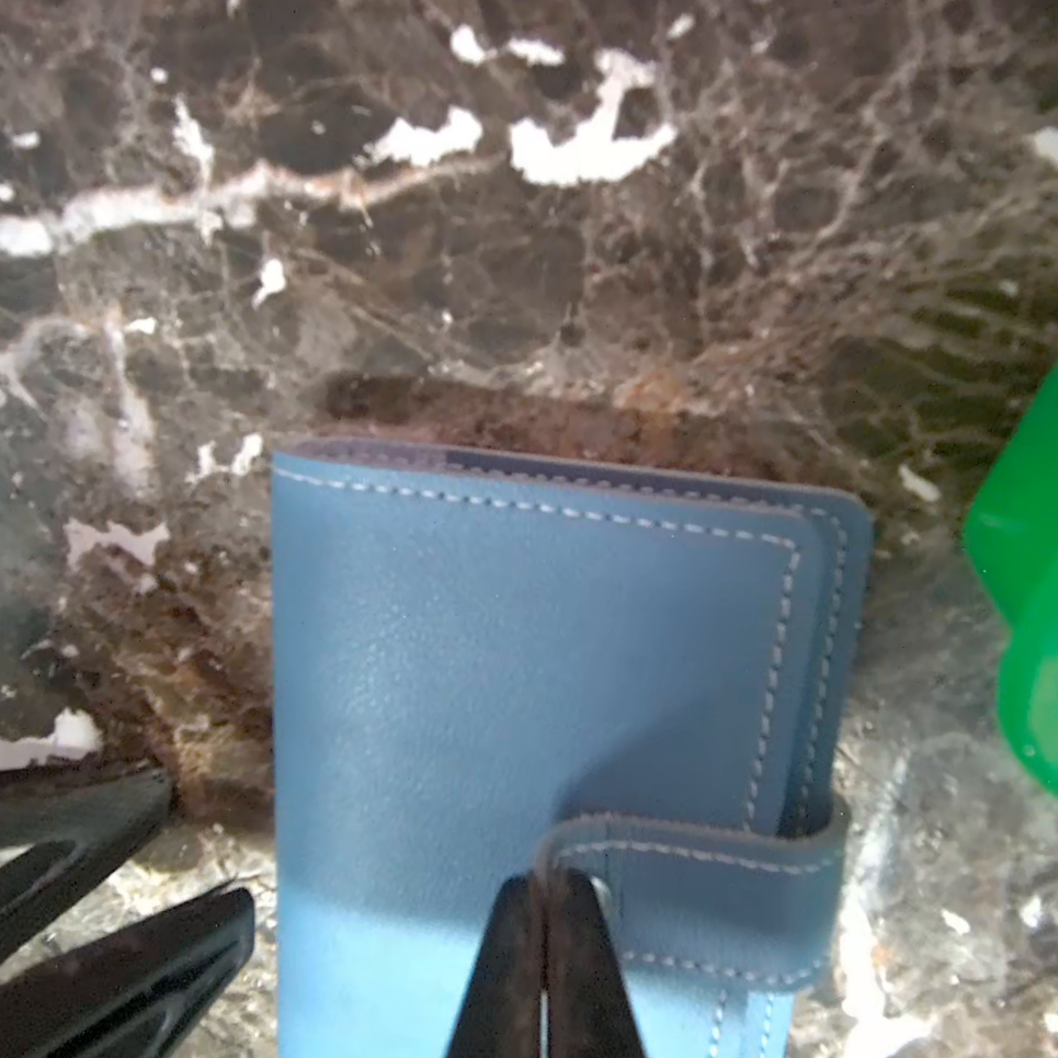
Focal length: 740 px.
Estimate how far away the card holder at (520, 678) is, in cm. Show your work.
Actual size ≈ 7.8 cm
Edges: (276, 782), (831, 782)
Size in the image = 831 − 276 = 555 px
Distance = focal length × actual size ÷ size in the image = 740 × 7.8 ÷ 555 = 10.4 cm
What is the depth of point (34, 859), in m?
0.119
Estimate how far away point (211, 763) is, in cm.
12.8
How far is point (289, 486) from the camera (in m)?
0.099
